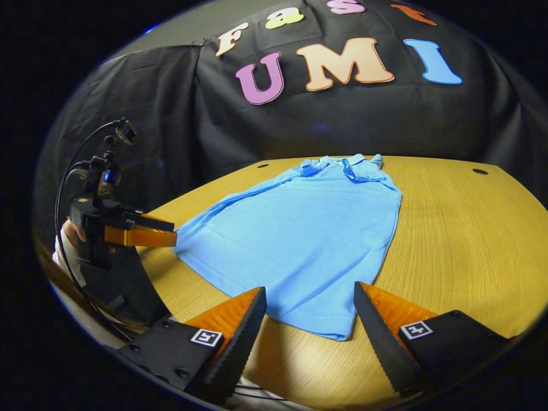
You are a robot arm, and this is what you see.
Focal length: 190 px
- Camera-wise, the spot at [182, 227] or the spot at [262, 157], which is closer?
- Depth-wise, of the spot at [182, 227] and the spot at [262, 157], the nearer is the spot at [182, 227].
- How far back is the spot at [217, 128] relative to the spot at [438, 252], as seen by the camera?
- The depth of the spot at [217, 128] exceeds that of the spot at [438, 252] by 853mm.
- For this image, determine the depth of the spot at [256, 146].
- Seen from the camera, the spot at [256, 146] lies at a depth of 907mm.
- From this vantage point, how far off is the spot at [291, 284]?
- The estimated depth of the spot at [291, 284] from the camera is 166mm.
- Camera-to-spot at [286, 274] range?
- The depth of the spot at [286, 274] is 181mm.
